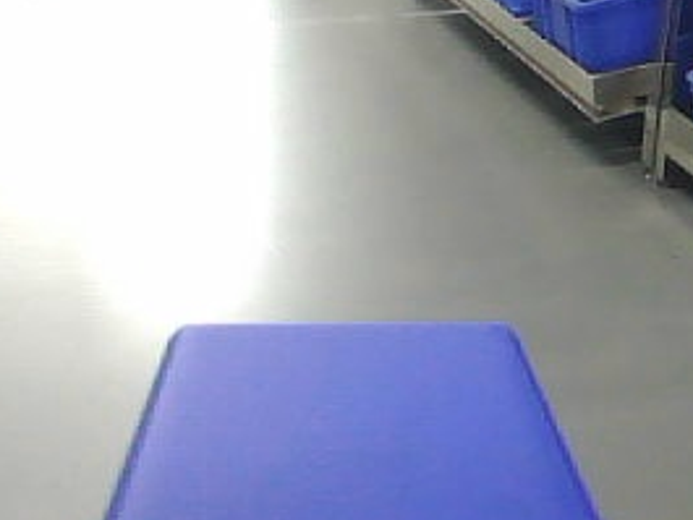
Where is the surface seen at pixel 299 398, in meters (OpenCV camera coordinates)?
(-0.005, 0.014, 0.125)

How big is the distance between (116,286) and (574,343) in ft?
2.862

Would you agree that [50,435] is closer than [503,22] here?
Yes

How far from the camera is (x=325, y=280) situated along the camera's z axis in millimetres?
2452

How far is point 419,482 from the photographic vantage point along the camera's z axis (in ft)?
0.358

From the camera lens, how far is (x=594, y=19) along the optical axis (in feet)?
9.209

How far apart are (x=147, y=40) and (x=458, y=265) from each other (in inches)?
70.06

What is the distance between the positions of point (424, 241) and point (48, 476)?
992mm

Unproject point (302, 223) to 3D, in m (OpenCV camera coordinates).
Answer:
(-0.092, -0.075, 2.695)

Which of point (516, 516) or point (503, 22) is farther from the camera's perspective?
point (503, 22)

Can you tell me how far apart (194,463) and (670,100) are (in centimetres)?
275.3

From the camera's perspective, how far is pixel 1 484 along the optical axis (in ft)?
6.159

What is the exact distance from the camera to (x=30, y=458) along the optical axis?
1.931m

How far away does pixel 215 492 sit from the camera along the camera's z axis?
10.9cm

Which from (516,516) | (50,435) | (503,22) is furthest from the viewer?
(503,22)

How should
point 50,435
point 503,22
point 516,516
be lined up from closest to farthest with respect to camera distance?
point 516,516 → point 50,435 → point 503,22

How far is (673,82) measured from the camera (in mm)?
2747

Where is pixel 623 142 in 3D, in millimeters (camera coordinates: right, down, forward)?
(648, -273, 3025)

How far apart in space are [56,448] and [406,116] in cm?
155.5

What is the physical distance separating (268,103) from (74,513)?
69.72 inches

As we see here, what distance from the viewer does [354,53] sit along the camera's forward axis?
12.242ft

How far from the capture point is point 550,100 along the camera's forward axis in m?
3.282
